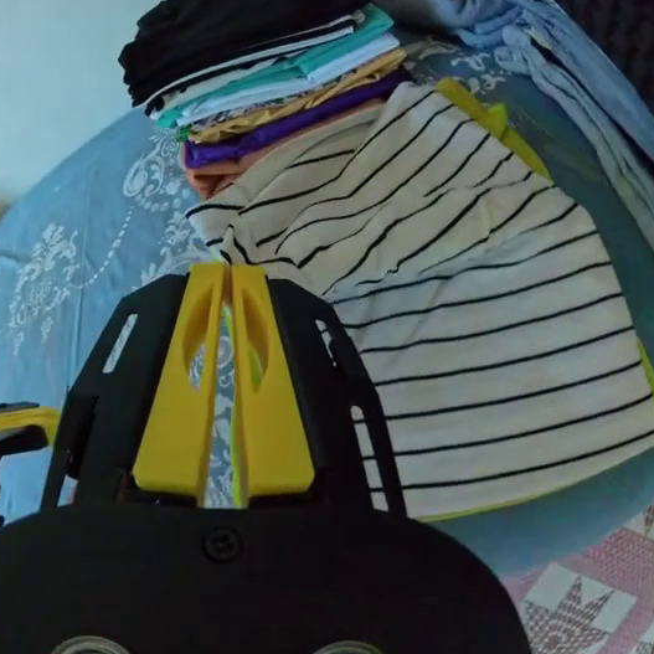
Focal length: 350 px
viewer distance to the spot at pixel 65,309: 651 mm
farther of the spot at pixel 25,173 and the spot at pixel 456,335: the spot at pixel 25,173
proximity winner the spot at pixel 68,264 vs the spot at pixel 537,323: the spot at pixel 537,323
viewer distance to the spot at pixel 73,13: 588 mm
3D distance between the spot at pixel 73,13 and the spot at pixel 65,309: 954 mm
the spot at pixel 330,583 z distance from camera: 49 mm
